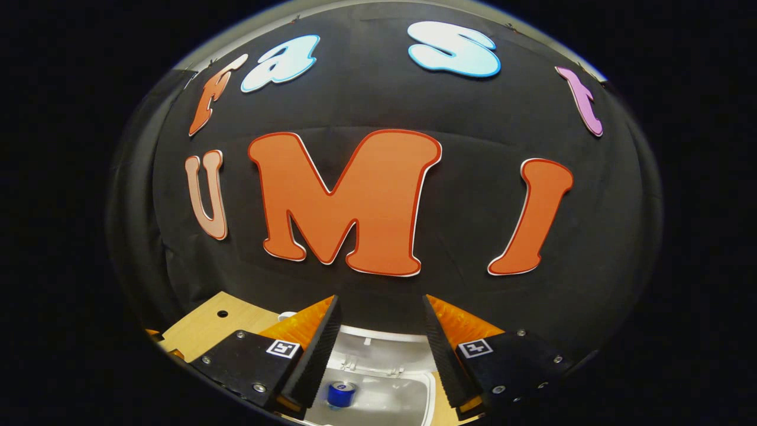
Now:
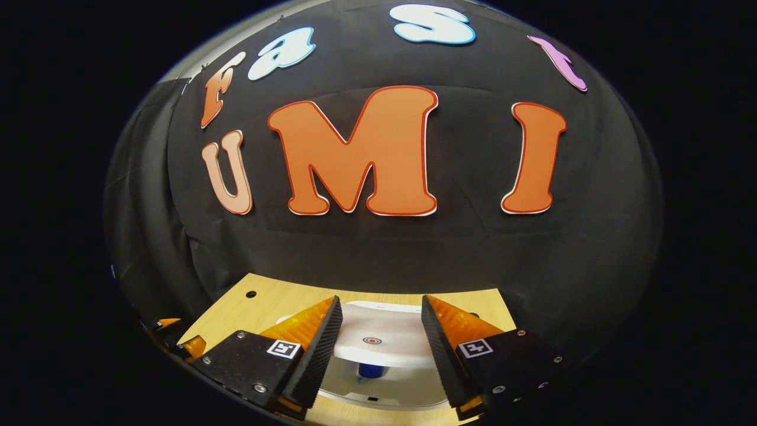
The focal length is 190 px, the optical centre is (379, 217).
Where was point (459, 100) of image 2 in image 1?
[465, 153]
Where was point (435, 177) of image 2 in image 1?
[423, 239]
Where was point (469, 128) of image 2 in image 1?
[471, 188]
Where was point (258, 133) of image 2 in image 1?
[238, 159]
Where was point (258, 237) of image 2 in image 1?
[232, 265]
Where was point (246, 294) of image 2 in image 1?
[217, 313]
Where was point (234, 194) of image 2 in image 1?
[211, 217]
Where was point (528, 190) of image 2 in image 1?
[518, 254]
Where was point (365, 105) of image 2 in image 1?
[356, 150]
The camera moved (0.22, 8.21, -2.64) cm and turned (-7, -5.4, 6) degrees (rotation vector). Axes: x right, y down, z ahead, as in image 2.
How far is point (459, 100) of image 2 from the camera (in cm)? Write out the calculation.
In image 1: (465, 153)
Lens distortion: too large to triangulate
Estimated depth ~ 25.9 cm
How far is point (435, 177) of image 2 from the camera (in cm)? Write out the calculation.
In image 1: (423, 239)
Lens distortion: too large to triangulate
Estimated depth ~ 34.4 cm
